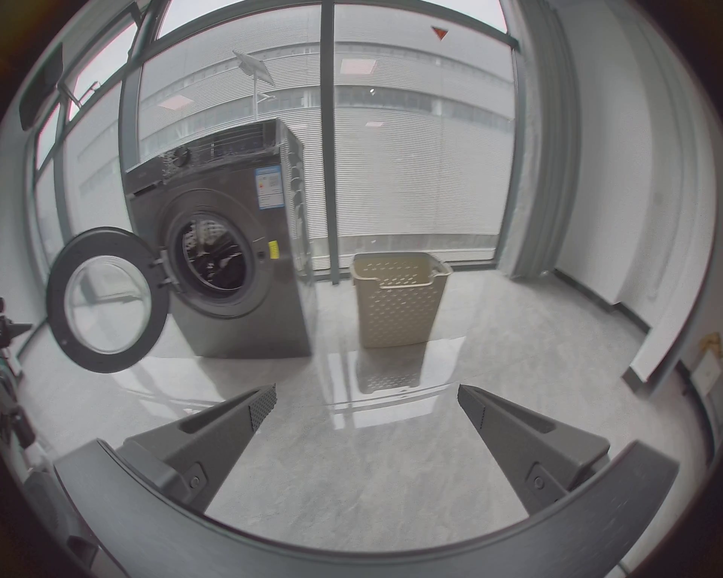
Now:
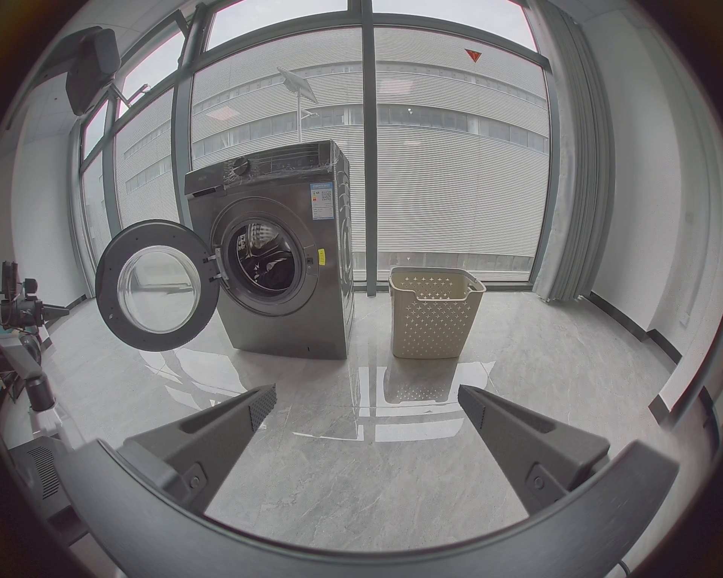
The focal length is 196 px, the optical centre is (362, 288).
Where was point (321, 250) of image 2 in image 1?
[272, 242]
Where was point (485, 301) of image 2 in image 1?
[451, 281]
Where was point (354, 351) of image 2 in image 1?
[322, 345]
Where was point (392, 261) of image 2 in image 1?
[357, 245]
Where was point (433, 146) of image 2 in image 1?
[394, 125]
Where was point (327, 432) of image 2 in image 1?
[300, 436]
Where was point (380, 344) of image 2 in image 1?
[348, 334]
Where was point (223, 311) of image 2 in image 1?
[178, 318]
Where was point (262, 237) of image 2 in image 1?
[214, 232]
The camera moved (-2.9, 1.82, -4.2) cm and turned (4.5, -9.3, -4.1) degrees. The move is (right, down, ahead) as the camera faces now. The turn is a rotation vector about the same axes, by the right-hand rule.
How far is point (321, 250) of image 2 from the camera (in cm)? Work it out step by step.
Match in image 1: (272, 242)
Lens distortion: small
Without the rotation = (272, 242) rotated by (-4.5, 9.3, 4.1) degrees = (312, 255)
Disparity in x = 312 - 321 = -9 px, too small to triangulate
Estimated depth ≈ 60.6 cm
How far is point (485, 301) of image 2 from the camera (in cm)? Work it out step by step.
Match in image 1: (451, 281)
Lens distortion: too large to triangulate
Estimated depth ≈ 126.8 cm
